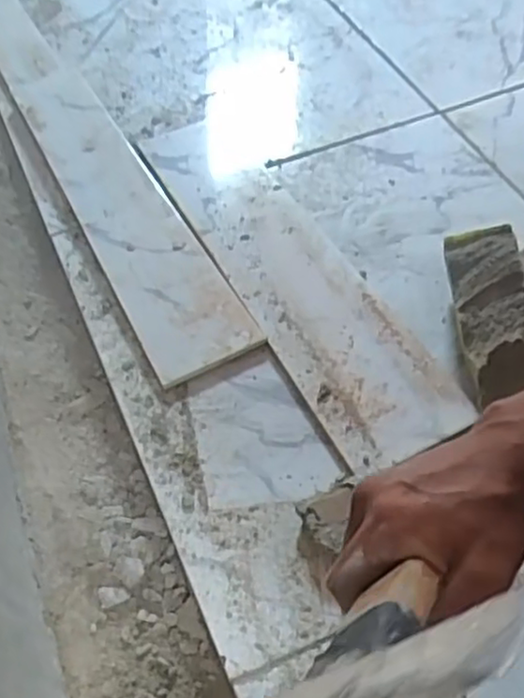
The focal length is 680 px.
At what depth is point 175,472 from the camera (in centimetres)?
58.0

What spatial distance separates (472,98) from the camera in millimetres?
897

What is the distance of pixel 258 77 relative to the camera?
2.959 ft

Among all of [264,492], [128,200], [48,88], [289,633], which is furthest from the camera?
[48,88]

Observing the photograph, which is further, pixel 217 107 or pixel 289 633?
pixel 217 107

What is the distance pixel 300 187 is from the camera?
2.585 ft

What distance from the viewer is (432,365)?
638 millimetres

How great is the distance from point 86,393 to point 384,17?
69.9 cm

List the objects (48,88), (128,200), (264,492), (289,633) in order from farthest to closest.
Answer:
1. (48,88)
2. (128,200)
3. (264,492)
4. (289,633)

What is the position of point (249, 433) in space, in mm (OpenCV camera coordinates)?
(-11, 76, 605)

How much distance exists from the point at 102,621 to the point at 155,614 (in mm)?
44

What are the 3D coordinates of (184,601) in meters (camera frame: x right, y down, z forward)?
(-0.064, 0.209, 0.548)

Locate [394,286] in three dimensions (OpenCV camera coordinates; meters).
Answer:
(0.134, -0.063, 0.709)

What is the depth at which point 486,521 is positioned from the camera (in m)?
0.312

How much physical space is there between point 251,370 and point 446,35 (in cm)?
60.3

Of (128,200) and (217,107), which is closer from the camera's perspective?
(128,200)

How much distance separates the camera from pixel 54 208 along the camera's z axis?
75.6 centimetres

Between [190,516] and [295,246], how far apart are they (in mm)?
309

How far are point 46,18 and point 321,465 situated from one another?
756 mm

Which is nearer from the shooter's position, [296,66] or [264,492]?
[264,492]

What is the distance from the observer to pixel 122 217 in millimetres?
729

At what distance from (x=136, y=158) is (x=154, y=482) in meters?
0.395

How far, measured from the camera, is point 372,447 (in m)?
0.588
